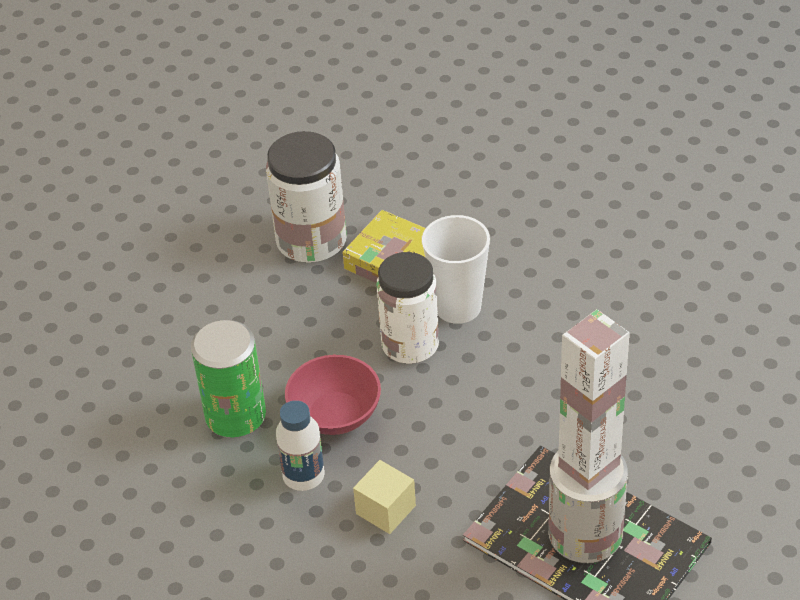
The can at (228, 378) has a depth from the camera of 1.81 metres.
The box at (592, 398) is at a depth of 1.56 metres.
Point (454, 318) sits 1.97 metres from the camera.
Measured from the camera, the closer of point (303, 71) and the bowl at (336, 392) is the bowl at (336, 392).
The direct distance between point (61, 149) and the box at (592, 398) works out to 0.92 metres.
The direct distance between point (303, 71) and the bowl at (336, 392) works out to 0.55 metres.
